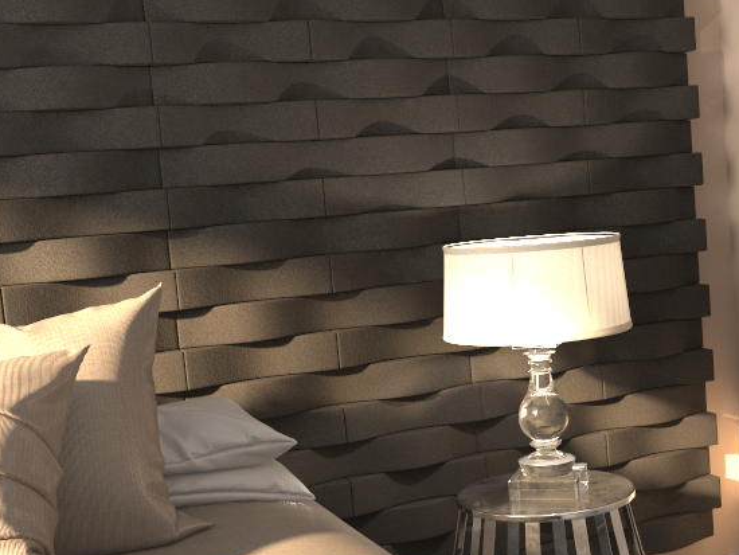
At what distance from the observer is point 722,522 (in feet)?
12.1

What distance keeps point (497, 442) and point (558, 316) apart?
0.76m

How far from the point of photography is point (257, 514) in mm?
2428

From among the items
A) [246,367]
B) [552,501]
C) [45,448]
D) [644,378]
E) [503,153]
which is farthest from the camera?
[644,378]

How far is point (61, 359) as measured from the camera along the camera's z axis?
2114 millimetres

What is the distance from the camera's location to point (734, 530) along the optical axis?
12.1 ft

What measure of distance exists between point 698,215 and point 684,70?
0.45 m

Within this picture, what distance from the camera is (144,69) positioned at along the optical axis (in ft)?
9.65

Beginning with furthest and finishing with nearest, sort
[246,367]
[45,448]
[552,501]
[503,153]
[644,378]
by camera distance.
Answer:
[644,378] → [503,153] → [246,367] → [552,501] → [45,448]

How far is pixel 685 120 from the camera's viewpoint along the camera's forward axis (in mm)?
3522

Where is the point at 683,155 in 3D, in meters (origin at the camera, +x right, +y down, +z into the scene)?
(0.94, -0.37, 3.48)

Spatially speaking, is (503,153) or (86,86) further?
(503,153)

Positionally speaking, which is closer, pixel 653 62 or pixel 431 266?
pixel 431 266

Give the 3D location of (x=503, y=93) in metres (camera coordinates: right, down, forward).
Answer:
(0.37, -0.51, 3.29)

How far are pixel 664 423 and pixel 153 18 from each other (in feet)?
6.11

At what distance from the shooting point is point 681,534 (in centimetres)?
352

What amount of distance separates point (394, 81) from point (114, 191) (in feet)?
2.55

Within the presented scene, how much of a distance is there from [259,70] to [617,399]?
1.41m

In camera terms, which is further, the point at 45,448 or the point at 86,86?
the point at 86,86

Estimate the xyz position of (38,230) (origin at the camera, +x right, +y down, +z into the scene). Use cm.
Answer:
(-77, -11, 284)

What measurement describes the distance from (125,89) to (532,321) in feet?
3.70

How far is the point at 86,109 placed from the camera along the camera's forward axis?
2888mm

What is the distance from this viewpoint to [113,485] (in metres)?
2.18
